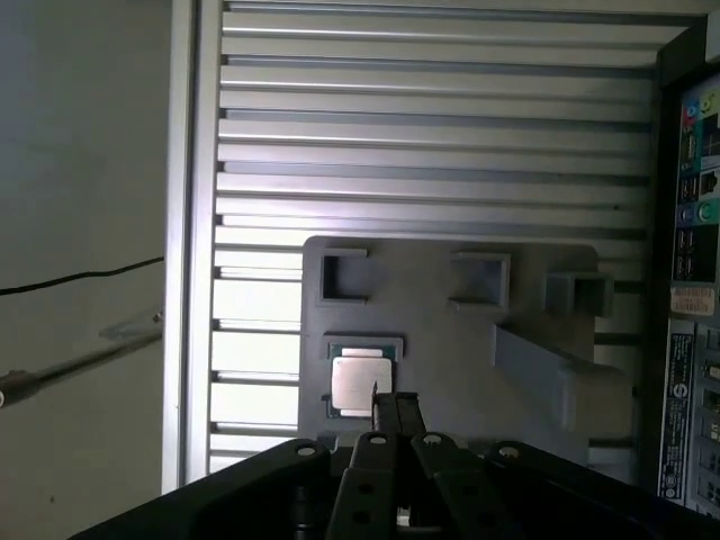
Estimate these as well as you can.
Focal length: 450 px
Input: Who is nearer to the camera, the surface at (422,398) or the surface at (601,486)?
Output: The surface at (601,486).
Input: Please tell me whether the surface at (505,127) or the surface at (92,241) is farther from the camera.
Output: The surface at (92,241).
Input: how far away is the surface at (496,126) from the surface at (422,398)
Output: About 0.210m.
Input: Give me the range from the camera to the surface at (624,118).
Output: About 0.328m.
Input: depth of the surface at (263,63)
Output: About 0.332m.
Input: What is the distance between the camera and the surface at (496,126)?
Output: About 0.330m.
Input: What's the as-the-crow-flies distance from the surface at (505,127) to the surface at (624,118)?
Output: About 0.089m.
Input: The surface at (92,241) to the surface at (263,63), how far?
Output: About 1.082m.
